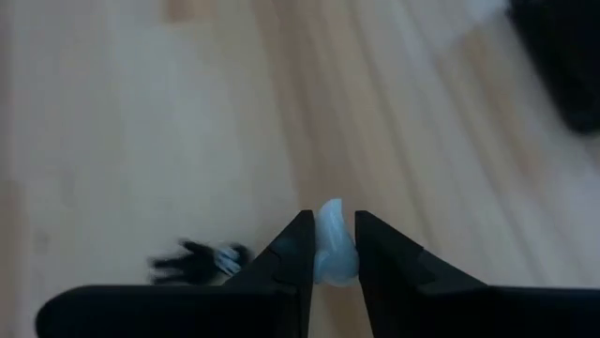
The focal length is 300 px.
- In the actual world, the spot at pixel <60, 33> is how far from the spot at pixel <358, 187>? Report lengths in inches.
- 6.2 inches
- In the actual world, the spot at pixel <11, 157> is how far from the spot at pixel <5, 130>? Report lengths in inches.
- 0.5 inches
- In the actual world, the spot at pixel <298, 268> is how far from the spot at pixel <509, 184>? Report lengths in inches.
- 4.8 inches
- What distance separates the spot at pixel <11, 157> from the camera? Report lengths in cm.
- 12.6 centimetres
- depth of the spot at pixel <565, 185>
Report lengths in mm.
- 143 millimetres
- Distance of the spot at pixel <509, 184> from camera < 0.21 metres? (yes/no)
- Yes
